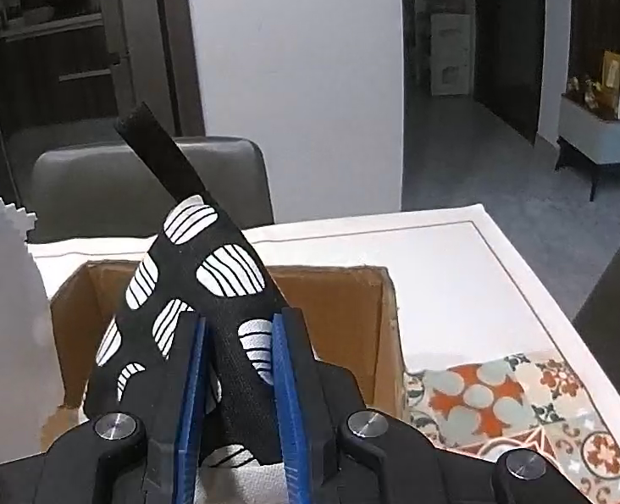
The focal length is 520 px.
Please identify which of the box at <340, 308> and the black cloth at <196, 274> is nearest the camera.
the black cloth
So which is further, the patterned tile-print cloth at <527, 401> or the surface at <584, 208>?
the surface at <584, 208>
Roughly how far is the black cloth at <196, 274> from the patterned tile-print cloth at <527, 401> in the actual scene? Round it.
15 inches
